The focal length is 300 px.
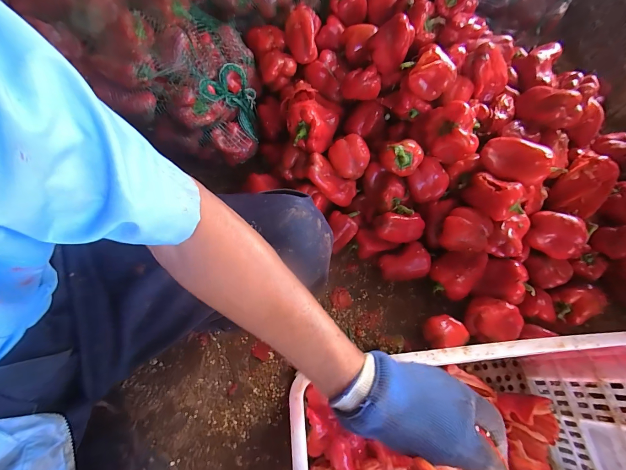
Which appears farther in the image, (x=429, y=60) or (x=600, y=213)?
(x=600, y=213)

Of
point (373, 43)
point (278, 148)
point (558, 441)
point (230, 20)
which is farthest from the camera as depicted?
point (230, 20)

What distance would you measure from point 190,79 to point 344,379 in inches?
26.14

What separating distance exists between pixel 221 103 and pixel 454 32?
0.543 meters

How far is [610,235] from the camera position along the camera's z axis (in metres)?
0.669

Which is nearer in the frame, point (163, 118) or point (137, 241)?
point (137, 241)

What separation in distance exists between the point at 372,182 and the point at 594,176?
48.6cm

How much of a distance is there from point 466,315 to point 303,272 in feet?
1.587

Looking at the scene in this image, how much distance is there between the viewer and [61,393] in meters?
0.325

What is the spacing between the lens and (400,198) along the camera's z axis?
2.165 ft

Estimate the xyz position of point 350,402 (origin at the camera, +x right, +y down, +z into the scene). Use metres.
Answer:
(0.030, 0.134, 0.242)

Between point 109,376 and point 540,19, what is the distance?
4.436ft

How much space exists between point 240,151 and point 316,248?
485mm

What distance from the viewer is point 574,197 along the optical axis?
26.62 inches

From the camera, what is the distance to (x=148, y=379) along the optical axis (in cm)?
61.0

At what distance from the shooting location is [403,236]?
659 millimetres

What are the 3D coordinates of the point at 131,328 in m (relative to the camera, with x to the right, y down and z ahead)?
(-0.223, 0.115, 0.371)

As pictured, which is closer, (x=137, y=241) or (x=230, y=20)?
(x=137, y=241)

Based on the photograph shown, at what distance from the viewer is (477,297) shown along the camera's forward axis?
2.164 ft

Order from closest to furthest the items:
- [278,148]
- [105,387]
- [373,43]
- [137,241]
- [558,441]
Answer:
[137,241] < [105,387] < [558,441] < [373,43] < [278,148]

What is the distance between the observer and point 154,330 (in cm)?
36.7

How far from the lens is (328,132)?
677mm

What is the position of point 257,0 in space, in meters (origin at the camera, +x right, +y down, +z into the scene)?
(-0.146, -0.617, 0.795)
